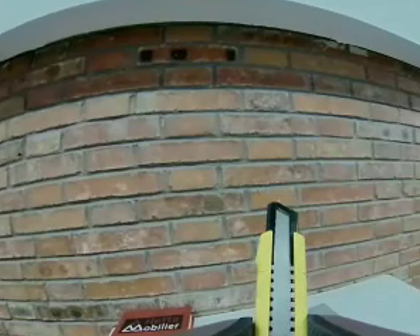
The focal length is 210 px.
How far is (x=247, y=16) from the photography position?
0.429m

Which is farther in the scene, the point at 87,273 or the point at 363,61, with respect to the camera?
the point at 363,61

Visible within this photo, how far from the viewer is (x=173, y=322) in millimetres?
384

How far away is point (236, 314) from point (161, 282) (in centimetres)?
19.2

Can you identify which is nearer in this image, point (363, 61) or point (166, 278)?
point (166, 278)

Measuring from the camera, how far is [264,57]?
499 millimetres

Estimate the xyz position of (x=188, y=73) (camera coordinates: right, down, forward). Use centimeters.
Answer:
(-5.5, -21.3, 49.4)

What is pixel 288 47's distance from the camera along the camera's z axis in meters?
0.502

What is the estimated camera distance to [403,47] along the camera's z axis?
39.9 cm

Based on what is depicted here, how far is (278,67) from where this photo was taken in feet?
1.631

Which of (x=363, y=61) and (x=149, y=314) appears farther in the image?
(x=363, y=61)

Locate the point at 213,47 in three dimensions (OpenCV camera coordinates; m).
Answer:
(-0.003, -0.283, 0.500)

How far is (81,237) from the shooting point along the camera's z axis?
463 mm

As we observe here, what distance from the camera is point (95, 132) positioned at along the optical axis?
1.586ft

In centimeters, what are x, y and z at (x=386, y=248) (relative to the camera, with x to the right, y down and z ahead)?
(50.8, 22.3, 45.2)

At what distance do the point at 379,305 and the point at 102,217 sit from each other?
0.668 metres

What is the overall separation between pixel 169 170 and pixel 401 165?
63.6 cm

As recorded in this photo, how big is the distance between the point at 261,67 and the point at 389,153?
1.397 feet

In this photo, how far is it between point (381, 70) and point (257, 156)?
1.556 ft

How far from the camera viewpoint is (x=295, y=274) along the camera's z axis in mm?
94

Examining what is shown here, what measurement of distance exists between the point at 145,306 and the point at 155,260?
0.122 metres
